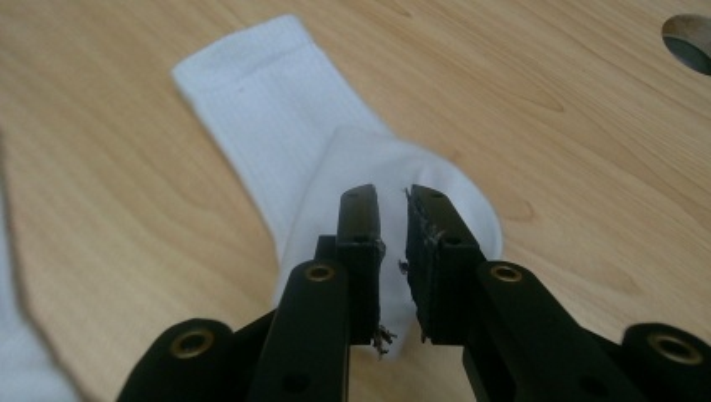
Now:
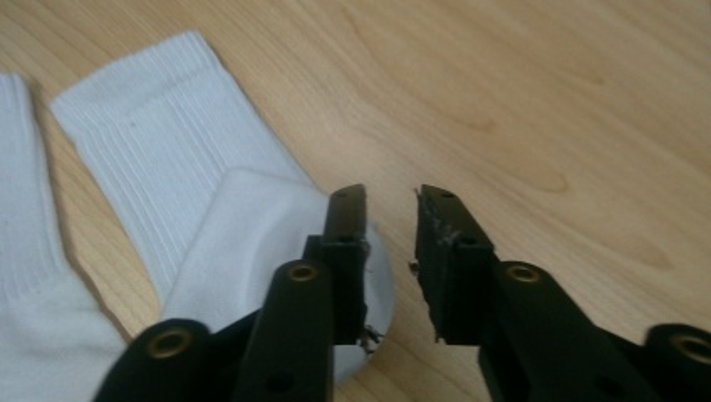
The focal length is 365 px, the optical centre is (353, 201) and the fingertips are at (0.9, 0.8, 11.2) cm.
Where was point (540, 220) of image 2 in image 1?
[509, 248]
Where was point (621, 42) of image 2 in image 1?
[578, 71]
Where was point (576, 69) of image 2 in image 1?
[536, 98]
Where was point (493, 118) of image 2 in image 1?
[458, 148]
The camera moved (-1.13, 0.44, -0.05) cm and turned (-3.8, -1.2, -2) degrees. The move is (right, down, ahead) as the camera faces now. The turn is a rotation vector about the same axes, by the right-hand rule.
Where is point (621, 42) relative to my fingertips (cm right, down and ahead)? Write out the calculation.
Same point in image 1: (578, 71)
Lens distortion: small
Corrected for the turn = (578, 71) rotated by (3.8, 1.2, 2) degrees = (600, 50)
Shift in x = 600 - 621 = -21 px
Pixels from centre = 600 - 353 = 247 px
Depth = (focal length * move right - pixels from centre * move ahead) / shift = (365 * (-1.13) - 247 * (-0.05)) / (-21) = (-412.45 - (-12.35)) / (-21) = -400.1 / (-21) = 19.1 cm
Right of the camera ≈ 14.2 cm
Down from the camera ≈ -8.4 cm
From the fingertips = (right, down, depth) - fingertips = (14.2, -8.4, 19.1) - (0.9, 0.8, 11.2) = (13.3, -9.2, 7.9) cm
Between the fingers? no
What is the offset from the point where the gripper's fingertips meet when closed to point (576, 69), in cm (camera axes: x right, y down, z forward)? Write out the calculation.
Same point in image 1: (536, 98)
Lens distortion: small
Corrected for the turn = (536, 98) rotated by (3.8, 1.2, 2) degrees = (554, 77)
Shift in x = 554 - 576 = -22 px
Pixels from centre = 554 - 353 = 201 px
Depth = (focal length * move right - pixels from centre * move ahead) / shift = (365 * (-1.13) - 201 * (-0.05)) / (-22) = (-412.45 - (-10.05)) / (-22) = -402.4 / (-22) = 18.3 cm
Right of the camera = (x - centre x) * depth / focal length = (576 - 353) * 18.3 / 365 = 11.2 cm
Down from the camera = (y - centre y) * depth / focal length = (69 - 201) * 18.3 / 365 = -6.6 cm
From the fingertips = (right, down, depth) - fingertips = (11.2, -6.6, 18.3) - (0.9, 0.8, 11.2) = (10.3, -7.4, 7.1) cm
Between the fingers? no
